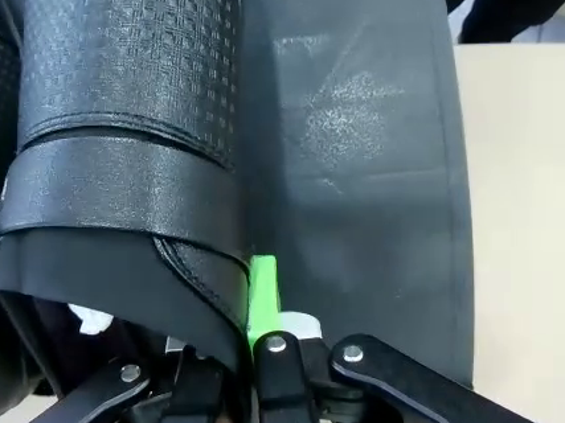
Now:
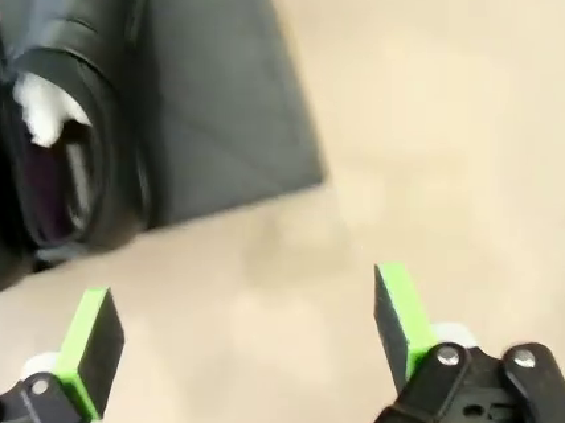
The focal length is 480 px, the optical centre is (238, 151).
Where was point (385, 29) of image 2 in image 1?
[549, 159]
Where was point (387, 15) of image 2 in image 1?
[553, 141]
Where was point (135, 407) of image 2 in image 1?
out of view
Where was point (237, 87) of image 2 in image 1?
[391, 222]
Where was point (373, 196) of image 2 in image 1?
[495, 369]
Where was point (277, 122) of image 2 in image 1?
[434, 282]
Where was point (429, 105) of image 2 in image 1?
out of view
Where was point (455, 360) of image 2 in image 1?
on the gripper
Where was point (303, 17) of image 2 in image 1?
hidden
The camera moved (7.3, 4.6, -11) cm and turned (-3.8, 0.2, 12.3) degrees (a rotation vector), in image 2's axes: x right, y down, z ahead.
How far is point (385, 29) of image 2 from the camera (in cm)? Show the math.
In image 1: (549, 159)
Lens distortion: too large to triangulate
Depth by eye ≈ 37.5 cm
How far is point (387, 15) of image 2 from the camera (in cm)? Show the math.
In image 1: (553, 141)
Lens distortion: too large to triangulate
Depth by eye ≈ 37.6 cm
